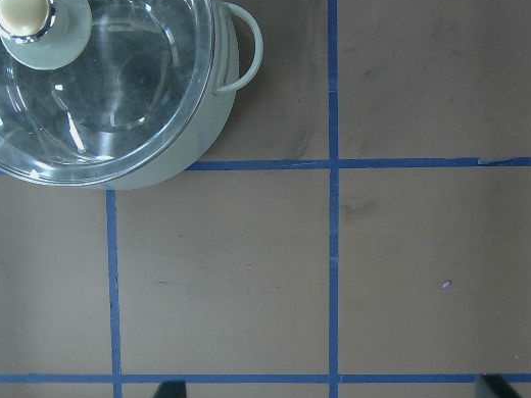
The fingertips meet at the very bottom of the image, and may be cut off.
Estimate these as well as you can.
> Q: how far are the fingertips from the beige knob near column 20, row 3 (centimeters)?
~31 centimeters
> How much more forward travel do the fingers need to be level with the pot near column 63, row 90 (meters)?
~0.28 meters
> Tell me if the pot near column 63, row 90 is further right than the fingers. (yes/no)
no
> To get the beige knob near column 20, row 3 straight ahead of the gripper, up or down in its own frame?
up
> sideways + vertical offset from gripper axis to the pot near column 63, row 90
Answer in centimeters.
22 centimeters to the left / 14 centimeters up
